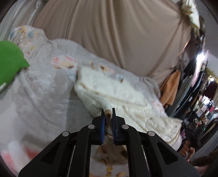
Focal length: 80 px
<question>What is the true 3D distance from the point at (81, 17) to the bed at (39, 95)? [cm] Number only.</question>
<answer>65.1</answer>
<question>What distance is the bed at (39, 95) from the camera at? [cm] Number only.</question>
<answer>22.8</answer>
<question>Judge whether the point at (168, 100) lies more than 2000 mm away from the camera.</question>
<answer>Nope.</answer>
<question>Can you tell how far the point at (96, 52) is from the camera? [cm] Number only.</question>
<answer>73.9</answer>
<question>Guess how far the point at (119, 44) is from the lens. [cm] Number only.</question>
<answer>68.7</answer>
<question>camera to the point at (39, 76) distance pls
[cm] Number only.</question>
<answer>28.6</answer>
